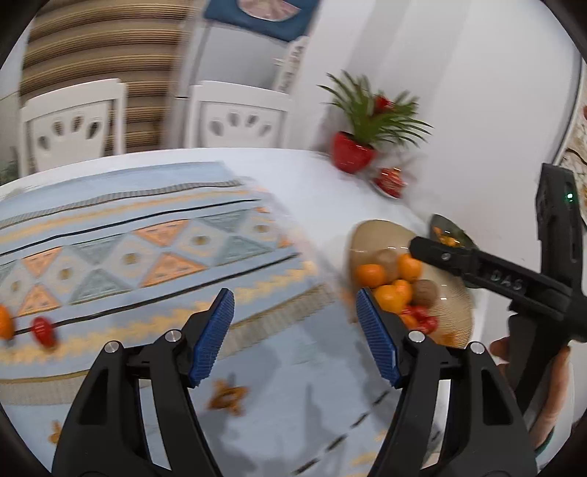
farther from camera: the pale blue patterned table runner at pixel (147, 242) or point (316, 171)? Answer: Point (316, 171).
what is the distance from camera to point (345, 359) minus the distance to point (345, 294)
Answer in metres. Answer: About -0.079 metres.
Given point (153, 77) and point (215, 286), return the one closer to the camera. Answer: Point (215, 286).
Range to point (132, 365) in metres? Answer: About 0.057 metres.
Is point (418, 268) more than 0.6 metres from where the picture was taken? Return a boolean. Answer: False
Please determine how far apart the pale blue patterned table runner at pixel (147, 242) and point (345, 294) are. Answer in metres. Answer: About 0.283 metres.
